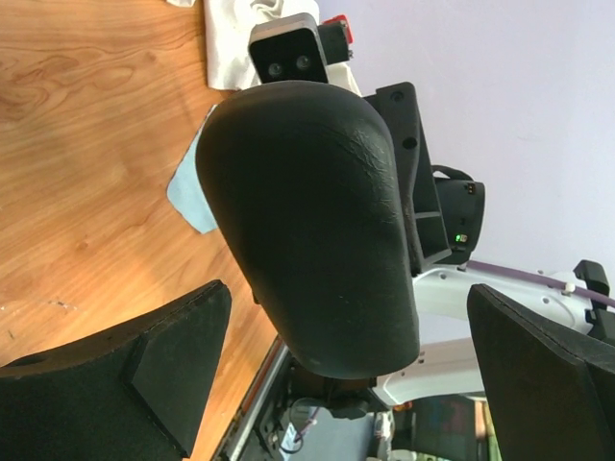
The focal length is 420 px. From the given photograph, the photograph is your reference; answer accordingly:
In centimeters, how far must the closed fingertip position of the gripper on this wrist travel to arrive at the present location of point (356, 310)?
1.3

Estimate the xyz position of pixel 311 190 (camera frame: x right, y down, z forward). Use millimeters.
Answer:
(2, -12, 126)

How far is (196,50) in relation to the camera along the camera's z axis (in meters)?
0.447

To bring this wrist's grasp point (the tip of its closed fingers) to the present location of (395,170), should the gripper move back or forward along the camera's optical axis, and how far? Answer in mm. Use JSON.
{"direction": "back", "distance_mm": 20}

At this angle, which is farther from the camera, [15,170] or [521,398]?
[15,170]

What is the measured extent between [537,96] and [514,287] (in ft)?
1.259

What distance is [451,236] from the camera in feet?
1.009

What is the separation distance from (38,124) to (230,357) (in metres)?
0.297

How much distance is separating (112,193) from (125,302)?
0.285 feet

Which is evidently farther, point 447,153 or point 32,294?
point 447,153

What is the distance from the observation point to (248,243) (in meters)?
0.139

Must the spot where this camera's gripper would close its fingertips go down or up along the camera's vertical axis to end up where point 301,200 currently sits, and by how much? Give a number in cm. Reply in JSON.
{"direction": "up", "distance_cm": 2.9}

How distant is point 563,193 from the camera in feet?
2.107

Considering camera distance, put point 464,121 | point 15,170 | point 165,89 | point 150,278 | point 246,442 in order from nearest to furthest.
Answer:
point 15,170 < point 150,278 < point 165,89 < point 246,442 < point 464,121

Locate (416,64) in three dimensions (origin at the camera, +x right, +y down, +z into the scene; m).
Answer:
(0.169, -0.255, 0.626)

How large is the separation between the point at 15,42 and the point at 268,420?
1.500 feet

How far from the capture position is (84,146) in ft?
1.050

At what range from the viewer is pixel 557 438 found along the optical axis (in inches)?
3.09

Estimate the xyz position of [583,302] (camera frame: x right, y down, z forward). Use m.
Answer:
(0.243, 0.063, 0.339)

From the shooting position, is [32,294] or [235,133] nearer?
[235,133]

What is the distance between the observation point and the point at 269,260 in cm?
14.3

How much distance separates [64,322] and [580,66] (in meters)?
0.676

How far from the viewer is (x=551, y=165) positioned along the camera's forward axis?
0.629 meters

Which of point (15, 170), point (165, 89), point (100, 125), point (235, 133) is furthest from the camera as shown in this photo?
point (165, 89)

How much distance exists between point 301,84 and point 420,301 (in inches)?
11.51

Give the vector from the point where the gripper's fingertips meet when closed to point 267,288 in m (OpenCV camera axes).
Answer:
(-0.029, 0.001, 0.004)

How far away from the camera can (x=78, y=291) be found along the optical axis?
30.9 centimetres
